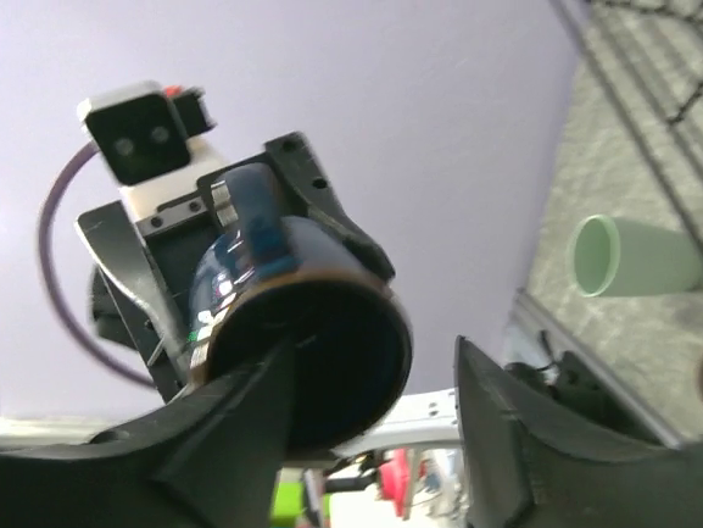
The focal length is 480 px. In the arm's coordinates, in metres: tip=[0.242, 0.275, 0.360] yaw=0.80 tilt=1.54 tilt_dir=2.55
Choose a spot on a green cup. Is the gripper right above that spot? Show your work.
Green cup: at (620, 256)
Spot straight below the gripper: (389, 351)
Error right in the image ≈ -0.173 m (as if seen from straight overhead; perspective puts the point's pixel right of the landing spot)
Error up in the image ≈ 0.176 m
Image right, in the arm's axes = (cos(yaw), sin(yaw)) = (cos(0.80), sin(0.80)) = (0.697, 0.717)
Image up, in the arm's axes = (-sin(yaw), cos(yaw)) = (-0.717, 0.697)
Move = error right × image right + error up × image up = -0.173 × (0.697, 0.717) + 0.176 × (-0.717, 0.697) = (-0.247, -0.001) m
Goal = tip + move = (0.242, 0.275) + (-0.247, -0.001) = (-0.005, 0.274) m
Distance to move = √((-0.247)² + (-0.001)²) = 0.247 m
Lined up (within 0.02 m)? 0.247 ≥ 0.02, so no
